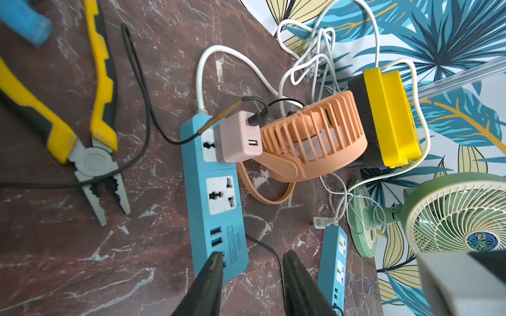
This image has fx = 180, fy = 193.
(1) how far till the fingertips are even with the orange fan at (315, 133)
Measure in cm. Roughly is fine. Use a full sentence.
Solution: Along the gripper's pointing direction, the orange fan at (315, 133) lies ahead of the fingertips by 12 centimetres.
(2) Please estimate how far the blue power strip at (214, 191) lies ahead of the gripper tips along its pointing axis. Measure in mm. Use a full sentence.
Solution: Along where the gripper points, the separation between its tips and the blue power strip at (214, 191) is 86 millimetres.
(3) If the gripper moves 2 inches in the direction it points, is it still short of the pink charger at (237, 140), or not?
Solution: Yes
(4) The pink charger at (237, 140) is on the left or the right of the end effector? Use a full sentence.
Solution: To center on the pink charger at (237, 140), the arm must translate left.
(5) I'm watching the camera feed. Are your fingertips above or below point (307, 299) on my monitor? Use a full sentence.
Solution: In the photo, the fingertips are above point (307, 299).
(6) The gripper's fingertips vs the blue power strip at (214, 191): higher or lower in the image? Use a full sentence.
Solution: The gripper's fingertips are lower in the image.
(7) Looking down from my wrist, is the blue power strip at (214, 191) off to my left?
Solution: Yes
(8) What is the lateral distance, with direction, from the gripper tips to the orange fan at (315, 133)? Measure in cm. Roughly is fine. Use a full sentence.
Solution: The TCP must translate sideways to align with the orange fan at (315, 133), by 7 centimetres to the right.
